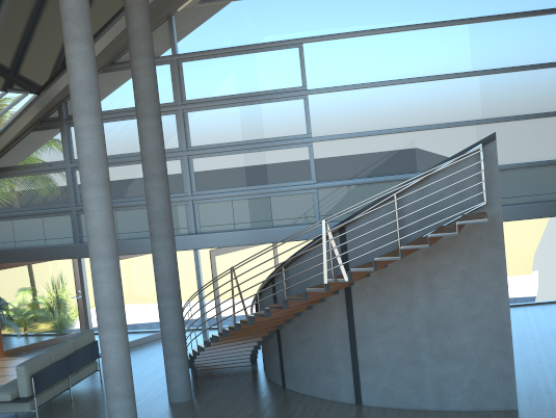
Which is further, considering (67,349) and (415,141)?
(415,141)

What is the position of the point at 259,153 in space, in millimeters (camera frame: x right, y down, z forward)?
(-363, -1066, 17745)

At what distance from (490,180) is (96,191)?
5.05m

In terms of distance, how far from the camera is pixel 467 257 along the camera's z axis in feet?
39.8

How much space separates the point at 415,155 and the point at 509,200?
195 centimetres

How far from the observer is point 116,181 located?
18.4 meters

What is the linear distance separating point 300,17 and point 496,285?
7.48 metres

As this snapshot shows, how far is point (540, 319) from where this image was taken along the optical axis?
58.2 ft

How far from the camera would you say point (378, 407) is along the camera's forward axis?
1286 cm

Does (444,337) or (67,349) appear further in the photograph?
(67,349)

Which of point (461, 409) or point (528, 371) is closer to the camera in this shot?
point (461, 409)

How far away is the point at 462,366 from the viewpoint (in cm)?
1226

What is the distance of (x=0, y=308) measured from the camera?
19160 millimetres

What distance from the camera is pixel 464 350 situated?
482 inches

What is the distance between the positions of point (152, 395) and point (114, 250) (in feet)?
12.5

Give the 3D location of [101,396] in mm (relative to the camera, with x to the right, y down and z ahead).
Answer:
(-2907, 3087, 14990)

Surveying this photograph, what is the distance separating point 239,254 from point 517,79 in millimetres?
6211

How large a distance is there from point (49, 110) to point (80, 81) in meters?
7.33

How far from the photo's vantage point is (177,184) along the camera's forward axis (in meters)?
18.1

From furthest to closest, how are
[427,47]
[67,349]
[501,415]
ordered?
[427,47], [67,349], [501,415]

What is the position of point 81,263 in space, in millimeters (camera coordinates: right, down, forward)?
(-4023, 1118, 18712)

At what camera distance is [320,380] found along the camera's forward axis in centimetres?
1355

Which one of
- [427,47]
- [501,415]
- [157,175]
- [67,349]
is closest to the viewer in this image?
[501,415]
